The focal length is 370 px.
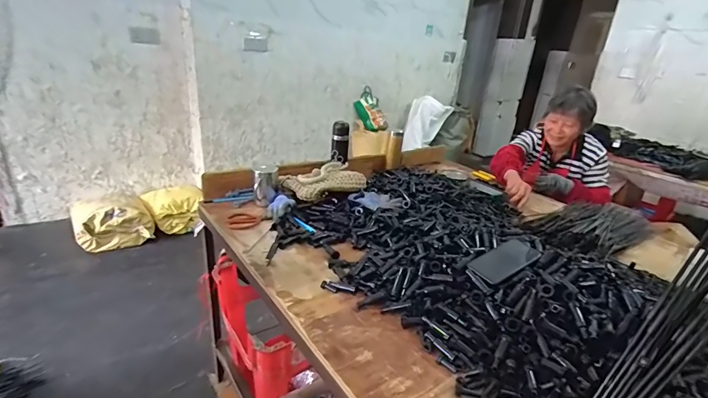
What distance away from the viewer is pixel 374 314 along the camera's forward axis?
29.43 inches

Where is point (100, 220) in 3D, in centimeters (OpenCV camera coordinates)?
(-137.5, 11.8, 204.3)

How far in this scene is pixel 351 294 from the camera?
798mm

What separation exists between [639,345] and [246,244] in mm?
842

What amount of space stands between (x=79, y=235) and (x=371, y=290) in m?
1.987

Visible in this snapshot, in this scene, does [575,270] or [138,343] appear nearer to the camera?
[575,270]

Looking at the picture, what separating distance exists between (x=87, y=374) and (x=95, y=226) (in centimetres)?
92.7

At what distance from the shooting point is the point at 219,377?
1.394 metres

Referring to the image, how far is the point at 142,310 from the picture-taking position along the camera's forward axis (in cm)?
166.7

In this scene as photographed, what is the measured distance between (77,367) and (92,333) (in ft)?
0.557

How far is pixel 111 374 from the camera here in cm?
137.5

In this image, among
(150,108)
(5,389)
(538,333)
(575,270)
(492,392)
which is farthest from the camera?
(150,108)

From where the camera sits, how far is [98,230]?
2048mm

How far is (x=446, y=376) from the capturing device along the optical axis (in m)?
0.622

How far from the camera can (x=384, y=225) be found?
102.6cm

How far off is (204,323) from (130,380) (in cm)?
32.1

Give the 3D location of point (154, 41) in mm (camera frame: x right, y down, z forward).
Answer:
(-1217, -962, 2309)

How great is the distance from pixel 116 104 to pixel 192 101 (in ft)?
1.452

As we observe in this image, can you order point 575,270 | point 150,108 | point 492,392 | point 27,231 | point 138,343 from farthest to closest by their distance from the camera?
point 150,108 → point 27,231 → point 138,343 → point 575,270 → point 492,392

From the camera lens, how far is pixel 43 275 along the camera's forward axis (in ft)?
6.044

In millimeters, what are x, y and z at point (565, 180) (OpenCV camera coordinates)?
(814, -72, 1441)

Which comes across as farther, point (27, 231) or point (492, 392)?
point (27, 231)

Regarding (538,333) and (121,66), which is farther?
(121,66)
